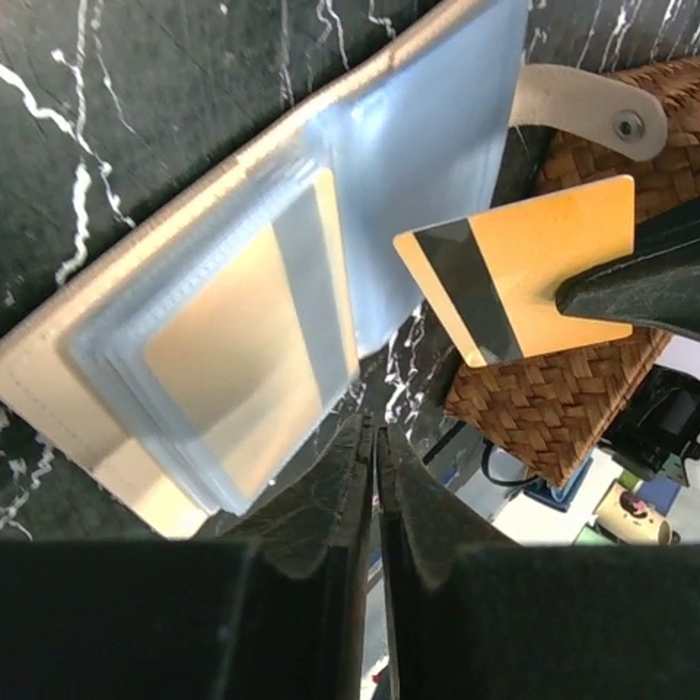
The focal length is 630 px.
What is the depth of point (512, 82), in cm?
18.5
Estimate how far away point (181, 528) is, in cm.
17.3
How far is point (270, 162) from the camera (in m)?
0.122
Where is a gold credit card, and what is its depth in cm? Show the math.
Location: (490, 261)
Endpoints: (431, 306), (629, 254)
Apparent span = sqrt((629 - 431)**2 + (306 - 254)**2) = 205 px
True span ~ 5.2 cm
Distance = focal length * true span / apparent span = 630 * 5.2 / 205 = 16.0 cm
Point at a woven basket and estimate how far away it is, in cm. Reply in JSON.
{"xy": [541, 401], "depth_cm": 31.1}
